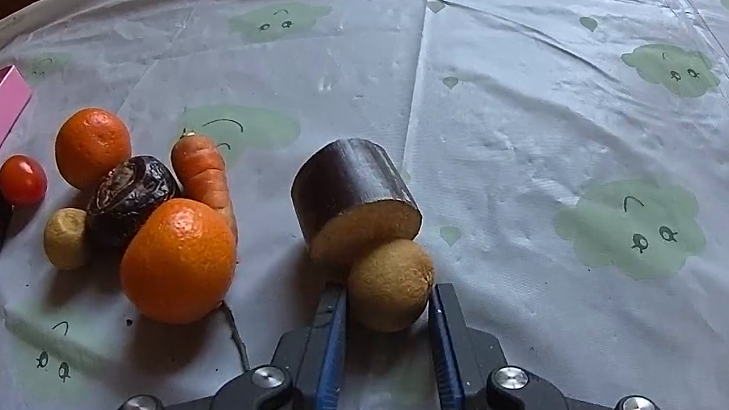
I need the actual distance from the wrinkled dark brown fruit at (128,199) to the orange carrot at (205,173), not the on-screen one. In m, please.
about 0.032 m

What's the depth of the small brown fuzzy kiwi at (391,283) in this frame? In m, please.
about 0.111 m

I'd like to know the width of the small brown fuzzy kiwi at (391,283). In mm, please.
about 23 mm

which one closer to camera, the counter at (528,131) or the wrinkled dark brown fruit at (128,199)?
the wrinkled dark brown fruit

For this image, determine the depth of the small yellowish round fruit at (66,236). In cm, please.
about 12.9 cm

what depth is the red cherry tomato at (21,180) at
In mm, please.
about 156 mm

